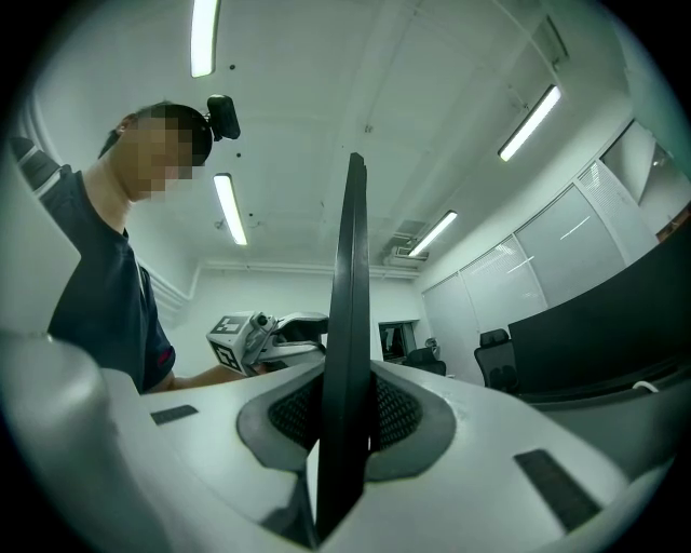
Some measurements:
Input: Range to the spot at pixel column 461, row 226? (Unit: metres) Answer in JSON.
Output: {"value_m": 2.519}
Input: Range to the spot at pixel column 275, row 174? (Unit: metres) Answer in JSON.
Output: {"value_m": 1.809}
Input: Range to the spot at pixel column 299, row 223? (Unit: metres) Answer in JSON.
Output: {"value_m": 2.517}
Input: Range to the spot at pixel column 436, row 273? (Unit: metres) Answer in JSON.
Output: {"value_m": 3.119}
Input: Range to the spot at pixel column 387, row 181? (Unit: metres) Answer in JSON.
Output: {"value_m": 2.145}
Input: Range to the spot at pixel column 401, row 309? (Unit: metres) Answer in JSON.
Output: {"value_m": 3.425}
